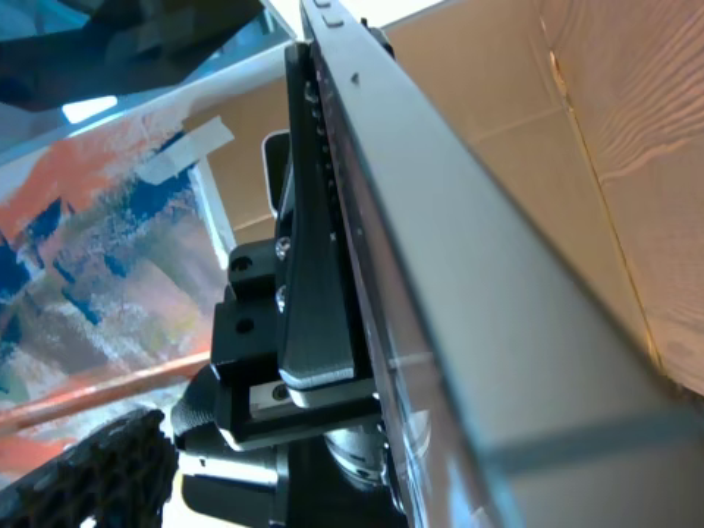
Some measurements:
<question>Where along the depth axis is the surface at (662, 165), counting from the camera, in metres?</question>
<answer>0.450 metres.</answer>
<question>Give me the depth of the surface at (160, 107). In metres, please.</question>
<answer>0.817 metres.</answer>
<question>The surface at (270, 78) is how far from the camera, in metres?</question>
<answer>0.772 metres.</answer>
